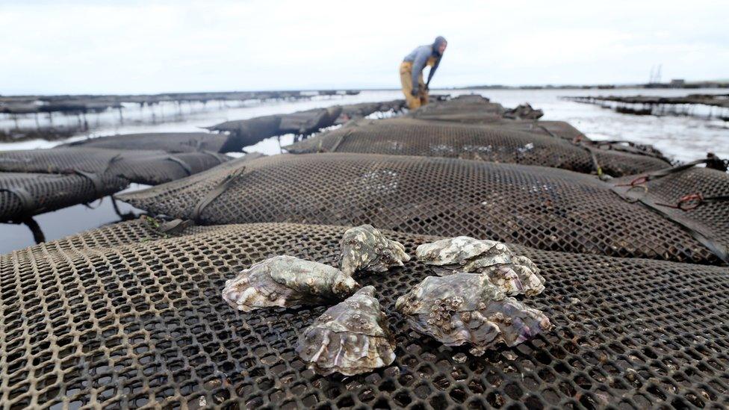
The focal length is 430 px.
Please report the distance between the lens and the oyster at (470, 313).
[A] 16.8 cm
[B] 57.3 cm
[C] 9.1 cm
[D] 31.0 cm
D
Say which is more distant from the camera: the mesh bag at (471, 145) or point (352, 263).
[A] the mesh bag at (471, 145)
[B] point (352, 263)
A
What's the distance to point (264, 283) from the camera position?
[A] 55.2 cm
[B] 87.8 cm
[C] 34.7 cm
C
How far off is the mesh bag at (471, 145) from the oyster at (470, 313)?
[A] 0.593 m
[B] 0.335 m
A
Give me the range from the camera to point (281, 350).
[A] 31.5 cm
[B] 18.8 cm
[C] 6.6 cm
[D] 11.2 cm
A
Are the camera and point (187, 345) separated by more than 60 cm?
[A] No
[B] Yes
A
